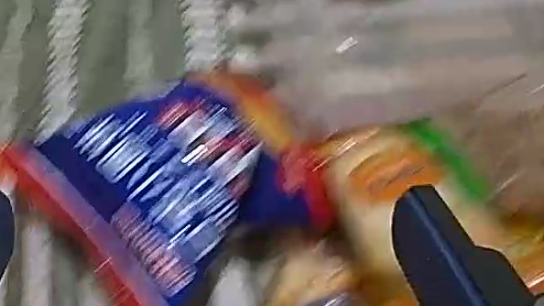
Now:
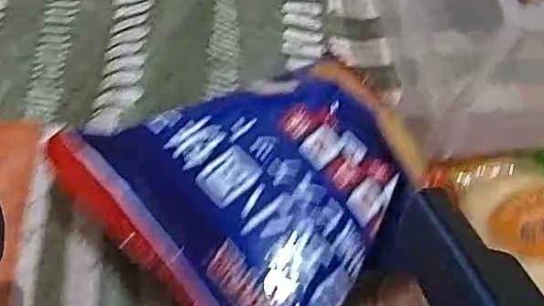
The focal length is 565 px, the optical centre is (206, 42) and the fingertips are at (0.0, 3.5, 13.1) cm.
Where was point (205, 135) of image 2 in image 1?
[103, 134]
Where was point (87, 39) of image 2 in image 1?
[31, 78]
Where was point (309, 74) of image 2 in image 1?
[183, 82]
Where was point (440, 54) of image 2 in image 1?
[316, 52]
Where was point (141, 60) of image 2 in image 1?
[72, 89]
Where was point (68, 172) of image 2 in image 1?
[23, 175]
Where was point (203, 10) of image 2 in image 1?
[121, 42]
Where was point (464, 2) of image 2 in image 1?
[332, 7]
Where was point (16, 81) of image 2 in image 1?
out of view
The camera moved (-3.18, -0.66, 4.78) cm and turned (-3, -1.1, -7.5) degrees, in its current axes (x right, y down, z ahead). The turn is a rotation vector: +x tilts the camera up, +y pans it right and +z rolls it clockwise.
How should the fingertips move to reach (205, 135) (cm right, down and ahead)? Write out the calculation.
In image 1: (103, 134)
Lens distortion: small
With the camera's turn undone = (103, 134) rotated by (3, 1.1, 7.5) degrees = (106, 90)
Disparity in x = 106 − 205 = -99 px
Pixels from centre = 106 − 206 = -100 px
Depth = (focal length × move right − pixels from centre × move ahead) ÷ disparity = (565 × (-3.18) − (-100) × 4.78) ÷ (-99) = (-1796.7 − (-478)) ÷ (-99) = -1318.7 ÷ (-99) = 13.3 cm
Right of the camera = (x − centre x) × depth ÷ focal length = (205 − 206) × 13.3 ÷ 565 = 0.0 cm
Down from the camera = (y − centre y) × depth ÷ focal length = (135 − 42) × 13.3 ÷ 565 = 2.2 cm
From the fingertips = (right, down, depth) − fingertips = (0.0, 2.2, 13.3) − (0.0, 3.5, 13.1) = (0.0, -1.3, 0.2) cm
Between the fingers? maybe
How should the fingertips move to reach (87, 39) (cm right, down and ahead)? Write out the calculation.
In image 1: (31, 78)
Lens distortion: too large to triangulate
Estimated depth ≈ 20.0 cm
Right of the camera = (x − centre x) × depth ÷ focal length = (87 − 206) × 20.0 ÷ 565 = -4.2 cm
Down from the camera = (y − centre y) × depth ÷ focal length = (39 − 42) × 20.0 ÷ 565 = -0.1 cm
From the fingertips = (right, down, depth) − fingertips = (-4.2, -0.1, 20.0) − (0.0, 3.5, 13.1) = (-4.2, -3.6, 6.9) cm
Between the fingers? no
